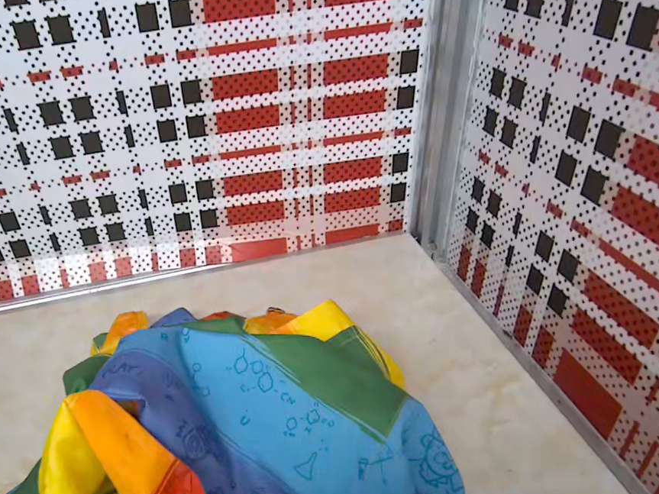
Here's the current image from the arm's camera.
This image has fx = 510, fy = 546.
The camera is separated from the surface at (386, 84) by 0.577 m.
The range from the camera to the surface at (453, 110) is 0.573 m.
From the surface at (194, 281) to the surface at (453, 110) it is 0.316 m.
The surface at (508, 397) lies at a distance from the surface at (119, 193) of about 0.424 m.
